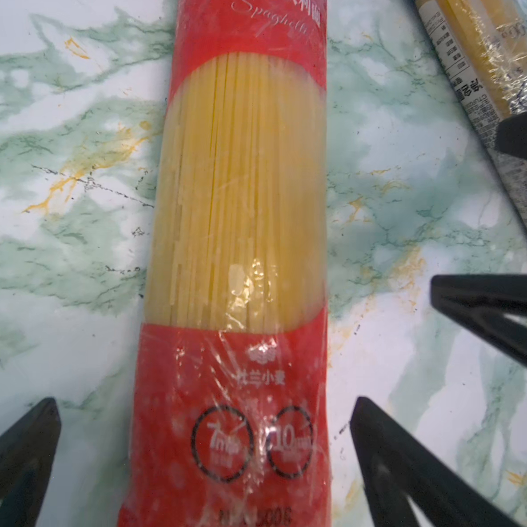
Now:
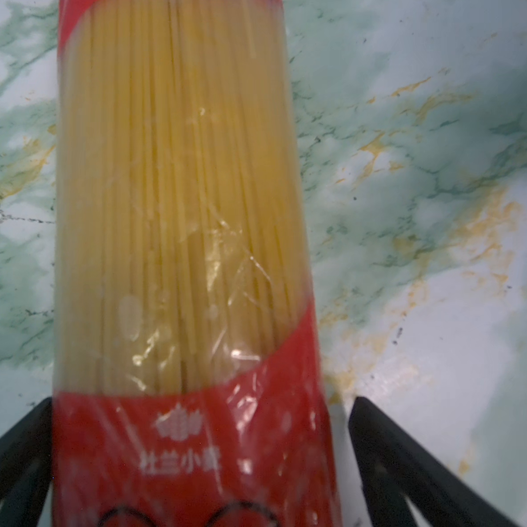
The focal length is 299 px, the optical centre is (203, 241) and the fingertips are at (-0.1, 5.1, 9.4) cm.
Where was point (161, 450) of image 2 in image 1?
[250, 369]
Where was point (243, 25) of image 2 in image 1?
[309, 105]
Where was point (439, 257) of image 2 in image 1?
[383, 284]
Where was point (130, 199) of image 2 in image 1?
[240, 200]
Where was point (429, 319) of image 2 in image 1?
[374, 322]
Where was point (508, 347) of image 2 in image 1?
[412, 346]
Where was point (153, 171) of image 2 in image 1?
[255, 186]
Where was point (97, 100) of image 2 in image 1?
[217, 124]
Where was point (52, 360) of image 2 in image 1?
[125, 309]
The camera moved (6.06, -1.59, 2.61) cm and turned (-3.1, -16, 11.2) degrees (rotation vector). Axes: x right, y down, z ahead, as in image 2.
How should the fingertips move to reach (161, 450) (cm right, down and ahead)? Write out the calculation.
Same point in image 1: (250, 369)
Lens distortion: small
Corrected for the turn = (250, 369) rotated by (3.1, 16, -11.2) degrees = (365, 341)
Parallax in x = 365 - 161 = 204 px
Pixels from centre = 365 - 203 = 162 px
Depth = (focal length * move right - pixels from centre * move ahead) / parallax = (299 * 6.06 - 162 * 2.61) / 204 = (1811.94 - 422.82) / 204 = 1389.12 / 204 = 6.8 cm
Right of the camera ~ -1.0 cm
Down from the camera ~ 4.5 cm
From the fingertips = (right, down, depth) - fingertips = (-1.0, 4.5, 6.8) - (-0.1, 5.1, 9.4) = (-0.9, -0.6, -2.6) cm
Would the fingertips close on that exact spot? maybe
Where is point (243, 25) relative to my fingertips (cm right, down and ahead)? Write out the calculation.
Same point in image 1: (309, 105)
Lens distortion: small
Corrected for the turn = (309, 105) rotated by (3.1, 16, -11.2) degrees = (383, 33)
Parallax in x = 383 - 243 = 140 px
Pixels from centre = 383 - 203 = 180 px
Depth = (focal length * move right - pixels from centre * move ahead) / parallax = (299 * 6.06 - 180 * 2.61) / 140 = (1811.94 - 469.8) / 140 = 1342.14 / 140 = 9.6 cm
Right of the camera ~ 1.2 cm
Down from the camera ~ -6.4 cm
From the fingertips = (right, down, depth) - fingertips = (1.2, -6.4, 9.6) - (-0.1, 5.1, 9.4) = (1.3, -11.5, 0.2) cm
Would the fingertips close on that exact spot? no
